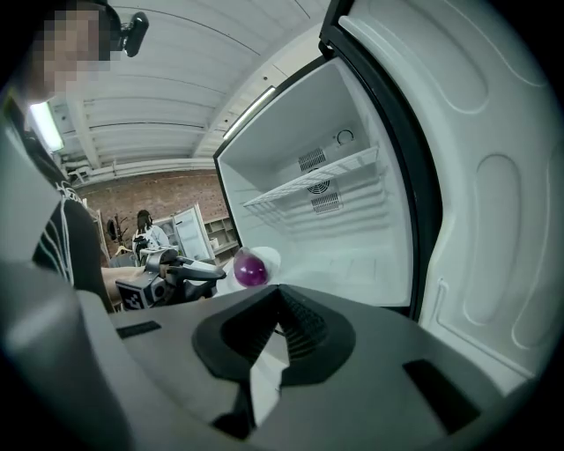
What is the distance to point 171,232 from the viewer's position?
1925 millimetres

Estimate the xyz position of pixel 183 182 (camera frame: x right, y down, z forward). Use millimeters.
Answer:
(-2103, -774, 2479)

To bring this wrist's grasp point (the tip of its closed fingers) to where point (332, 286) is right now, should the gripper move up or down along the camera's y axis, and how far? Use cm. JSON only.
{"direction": "down", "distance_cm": 10.6}

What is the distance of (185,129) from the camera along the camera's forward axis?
65.46 inches

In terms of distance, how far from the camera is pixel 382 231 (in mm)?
326

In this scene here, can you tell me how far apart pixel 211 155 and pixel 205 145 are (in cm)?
48.0

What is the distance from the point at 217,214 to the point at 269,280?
124.93 inches

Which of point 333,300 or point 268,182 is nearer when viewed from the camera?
point 333,300

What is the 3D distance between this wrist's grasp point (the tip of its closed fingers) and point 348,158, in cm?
21.6

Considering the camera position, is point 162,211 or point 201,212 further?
point 201,212

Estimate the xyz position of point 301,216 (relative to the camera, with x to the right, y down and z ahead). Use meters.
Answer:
(0.077, -0.008, 0.481)

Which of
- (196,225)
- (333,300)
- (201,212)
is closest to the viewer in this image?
(333,300)

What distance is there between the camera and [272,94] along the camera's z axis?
20.7 cm

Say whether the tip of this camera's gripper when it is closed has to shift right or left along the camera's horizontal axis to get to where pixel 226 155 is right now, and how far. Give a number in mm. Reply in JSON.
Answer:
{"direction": "left", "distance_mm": 151}

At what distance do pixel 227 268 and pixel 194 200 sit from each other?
118.38 inches

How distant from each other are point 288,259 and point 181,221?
193.0 cm

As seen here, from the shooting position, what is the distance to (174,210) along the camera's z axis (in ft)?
7.456

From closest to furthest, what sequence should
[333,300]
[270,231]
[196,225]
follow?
[333,300], [270,231], [196,225]

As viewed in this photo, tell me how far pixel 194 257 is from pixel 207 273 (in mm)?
1955

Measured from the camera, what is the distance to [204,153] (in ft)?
9.089

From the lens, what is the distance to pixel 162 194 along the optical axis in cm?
211.8

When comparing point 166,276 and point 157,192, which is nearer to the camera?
point 166,276

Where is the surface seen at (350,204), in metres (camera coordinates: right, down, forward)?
(0.207, -0.041, 0.371)

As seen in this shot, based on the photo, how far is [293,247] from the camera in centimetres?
52.5

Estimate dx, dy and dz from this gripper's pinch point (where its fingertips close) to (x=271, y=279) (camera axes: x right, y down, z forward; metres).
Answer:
(-0.005, 0.031, 0.067)

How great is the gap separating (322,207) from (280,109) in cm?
30.4

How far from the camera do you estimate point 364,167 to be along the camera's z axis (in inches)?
12.44
